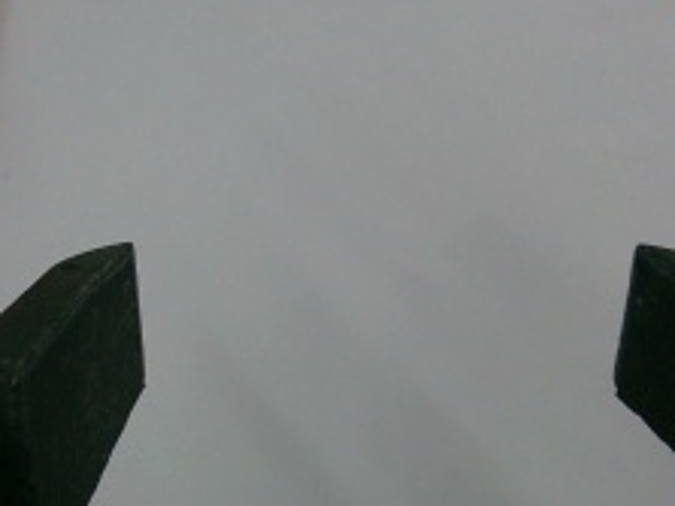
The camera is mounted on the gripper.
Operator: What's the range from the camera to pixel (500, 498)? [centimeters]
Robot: ~19.3 centimeters
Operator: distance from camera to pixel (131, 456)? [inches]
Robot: ~7.1 inches
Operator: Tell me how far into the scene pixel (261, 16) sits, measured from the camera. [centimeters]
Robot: ~28.5 centimeters
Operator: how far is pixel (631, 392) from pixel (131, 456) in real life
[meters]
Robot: ~0.135 meters
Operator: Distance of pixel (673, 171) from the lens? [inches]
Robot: ~11.0 inches
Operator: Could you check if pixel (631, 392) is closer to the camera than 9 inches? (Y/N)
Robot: Y
